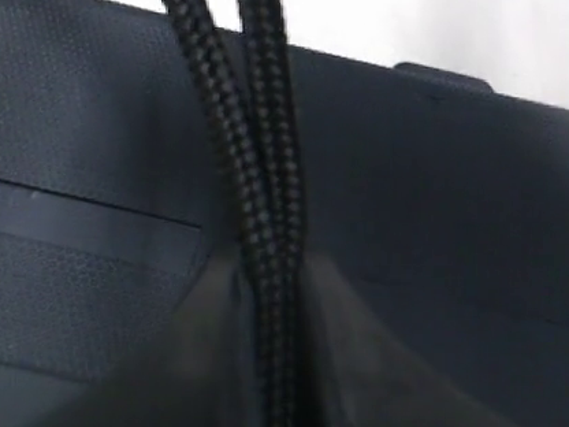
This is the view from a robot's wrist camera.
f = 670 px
[request] From the camera's point of view, is point (432, 186) or point (250, 289) farther away?
[reply] point (432, 186)
[request] How far off is point (32, 11) from whoever took this picture?
[reply] ~17.3 cm
[request] Distance, point (554, 418) to point (539, 92)?
[reply] ~14.2 cm
